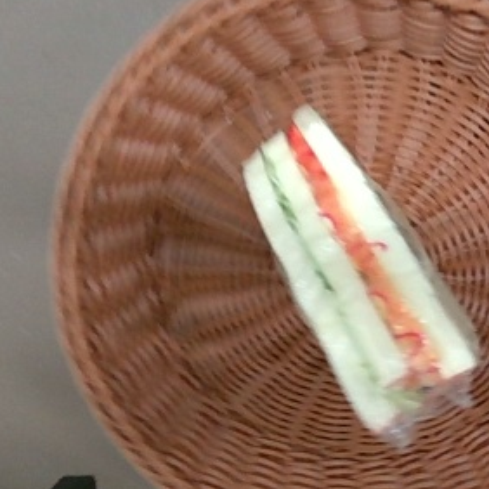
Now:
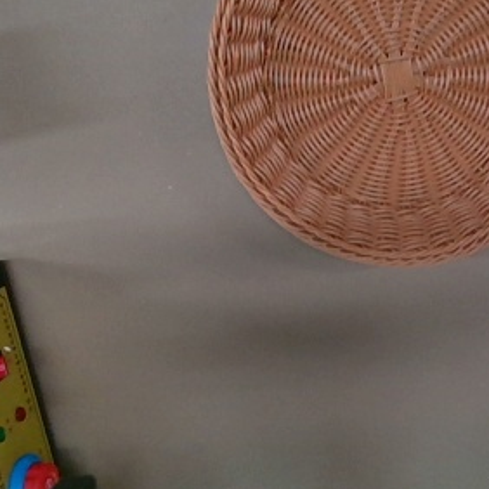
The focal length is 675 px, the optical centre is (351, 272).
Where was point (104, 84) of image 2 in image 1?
out of view
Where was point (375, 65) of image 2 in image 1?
hidden
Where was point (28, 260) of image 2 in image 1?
out of view
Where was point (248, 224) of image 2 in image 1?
[70, 385]
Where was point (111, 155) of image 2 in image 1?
out of view
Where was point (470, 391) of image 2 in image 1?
out of view
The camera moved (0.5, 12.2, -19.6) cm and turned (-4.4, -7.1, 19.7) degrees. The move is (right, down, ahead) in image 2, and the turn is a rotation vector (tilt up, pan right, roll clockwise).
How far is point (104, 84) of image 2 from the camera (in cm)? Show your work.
Same point in image 1: out of view, so can't triangulate
Estimated depth ≈ 57.3 cm
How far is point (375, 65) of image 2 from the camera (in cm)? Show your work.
Same point in image 1: hidden, so can't triangulate
Estimated depth ≈ 54.6 cm
